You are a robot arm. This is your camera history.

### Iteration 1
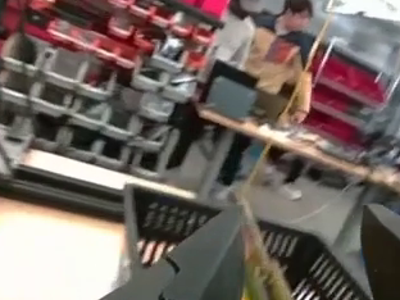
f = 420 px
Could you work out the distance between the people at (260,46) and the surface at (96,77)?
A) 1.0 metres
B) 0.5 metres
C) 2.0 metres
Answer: A
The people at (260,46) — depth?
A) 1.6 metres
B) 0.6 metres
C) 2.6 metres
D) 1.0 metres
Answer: C
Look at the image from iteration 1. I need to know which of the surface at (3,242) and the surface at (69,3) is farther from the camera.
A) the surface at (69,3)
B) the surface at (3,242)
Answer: A
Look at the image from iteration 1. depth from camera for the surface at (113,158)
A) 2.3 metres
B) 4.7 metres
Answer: A

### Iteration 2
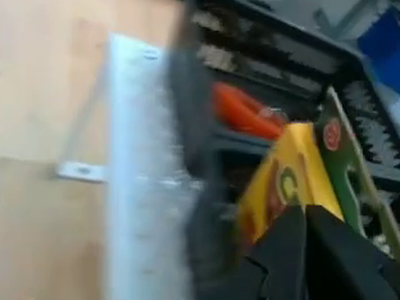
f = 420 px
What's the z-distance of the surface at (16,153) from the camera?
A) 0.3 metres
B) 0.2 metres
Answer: A
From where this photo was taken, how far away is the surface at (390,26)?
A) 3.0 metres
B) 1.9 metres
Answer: A
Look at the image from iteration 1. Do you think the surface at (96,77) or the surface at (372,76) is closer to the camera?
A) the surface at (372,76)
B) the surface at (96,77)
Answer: B

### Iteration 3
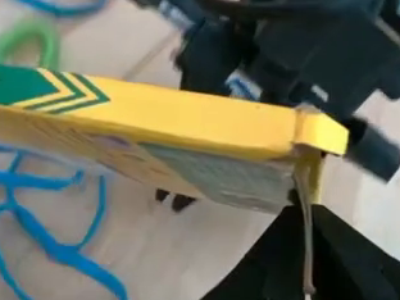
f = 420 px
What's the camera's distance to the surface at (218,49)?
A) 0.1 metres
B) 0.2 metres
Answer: B
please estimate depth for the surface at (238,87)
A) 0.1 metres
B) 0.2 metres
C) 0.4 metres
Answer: B
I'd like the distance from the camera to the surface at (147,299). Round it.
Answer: 0.2 metres
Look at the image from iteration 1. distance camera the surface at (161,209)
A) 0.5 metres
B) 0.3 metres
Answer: B

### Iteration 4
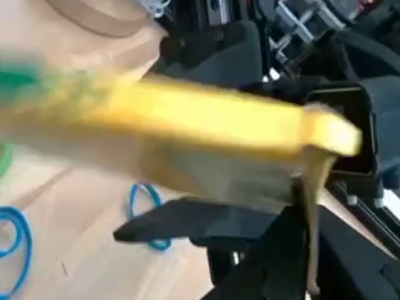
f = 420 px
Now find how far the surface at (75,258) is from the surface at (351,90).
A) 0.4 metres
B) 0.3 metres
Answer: B
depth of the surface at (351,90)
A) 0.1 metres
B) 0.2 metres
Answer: B

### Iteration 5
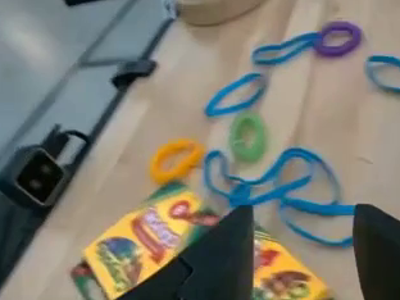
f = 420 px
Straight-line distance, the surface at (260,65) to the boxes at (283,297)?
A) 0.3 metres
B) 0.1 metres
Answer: A

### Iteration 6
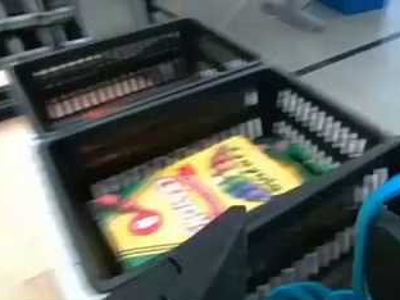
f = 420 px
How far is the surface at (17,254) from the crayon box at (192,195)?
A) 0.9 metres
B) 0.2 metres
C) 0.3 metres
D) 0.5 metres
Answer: C
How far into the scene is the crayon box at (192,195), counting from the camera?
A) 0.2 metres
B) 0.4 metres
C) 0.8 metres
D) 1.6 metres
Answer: A
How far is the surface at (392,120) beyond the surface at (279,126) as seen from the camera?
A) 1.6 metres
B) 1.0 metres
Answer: A
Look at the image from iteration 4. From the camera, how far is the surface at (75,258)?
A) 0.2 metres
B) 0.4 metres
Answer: B
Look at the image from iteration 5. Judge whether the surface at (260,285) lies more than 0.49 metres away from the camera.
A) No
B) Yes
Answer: A
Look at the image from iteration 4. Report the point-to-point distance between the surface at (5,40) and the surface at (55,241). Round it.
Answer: 0.2 metres
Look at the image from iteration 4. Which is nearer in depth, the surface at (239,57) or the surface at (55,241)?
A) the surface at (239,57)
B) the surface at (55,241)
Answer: A
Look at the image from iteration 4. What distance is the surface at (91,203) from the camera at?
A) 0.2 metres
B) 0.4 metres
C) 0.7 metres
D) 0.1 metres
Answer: B
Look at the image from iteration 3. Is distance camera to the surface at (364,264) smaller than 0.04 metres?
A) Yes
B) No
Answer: B
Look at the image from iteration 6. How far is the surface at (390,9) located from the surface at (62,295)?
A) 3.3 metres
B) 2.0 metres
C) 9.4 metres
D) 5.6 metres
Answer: A
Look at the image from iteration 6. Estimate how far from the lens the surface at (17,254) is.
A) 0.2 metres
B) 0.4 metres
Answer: B
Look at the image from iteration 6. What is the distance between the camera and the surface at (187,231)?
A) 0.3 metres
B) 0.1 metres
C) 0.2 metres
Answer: C
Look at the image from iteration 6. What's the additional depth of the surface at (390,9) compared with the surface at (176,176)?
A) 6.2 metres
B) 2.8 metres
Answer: B
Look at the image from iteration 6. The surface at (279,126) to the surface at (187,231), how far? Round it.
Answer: 0.1 metres
